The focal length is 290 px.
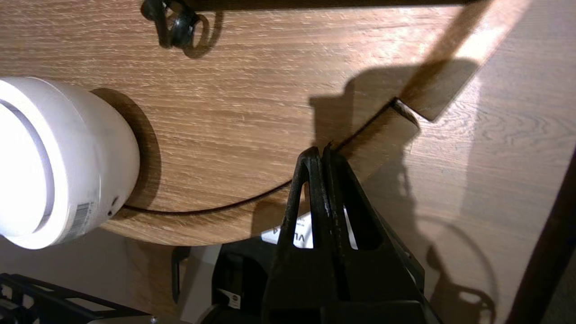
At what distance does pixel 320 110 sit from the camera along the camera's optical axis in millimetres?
134

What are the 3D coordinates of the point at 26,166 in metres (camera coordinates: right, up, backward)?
(-0.115, -0.002, -0.128)

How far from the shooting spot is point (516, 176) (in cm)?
64.7

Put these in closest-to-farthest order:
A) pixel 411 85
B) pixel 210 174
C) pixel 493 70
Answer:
pixel 411 85, pixel 210 174, pixel 493 70

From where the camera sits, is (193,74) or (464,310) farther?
(464,310)

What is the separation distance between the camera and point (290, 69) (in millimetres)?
138

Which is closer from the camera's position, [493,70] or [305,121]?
[305,121]

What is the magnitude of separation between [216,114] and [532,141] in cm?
73.6

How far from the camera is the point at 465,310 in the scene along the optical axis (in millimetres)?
726

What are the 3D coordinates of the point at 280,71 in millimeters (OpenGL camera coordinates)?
(-3, 44, -140)

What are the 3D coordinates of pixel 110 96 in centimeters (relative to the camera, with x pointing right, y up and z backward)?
(-11.1, 4.2, -18.1)

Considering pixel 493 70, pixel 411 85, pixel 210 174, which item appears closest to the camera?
pixel 411 85

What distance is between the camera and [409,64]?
11.6cm

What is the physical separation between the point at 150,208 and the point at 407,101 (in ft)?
0.530

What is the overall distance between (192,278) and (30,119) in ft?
2.104

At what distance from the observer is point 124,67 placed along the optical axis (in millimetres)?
172

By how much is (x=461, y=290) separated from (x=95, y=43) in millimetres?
875

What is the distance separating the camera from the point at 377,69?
0.399 ft

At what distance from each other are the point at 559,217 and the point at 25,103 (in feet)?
2.881

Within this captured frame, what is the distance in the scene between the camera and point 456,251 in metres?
0.719

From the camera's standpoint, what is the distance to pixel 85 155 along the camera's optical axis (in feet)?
0.445
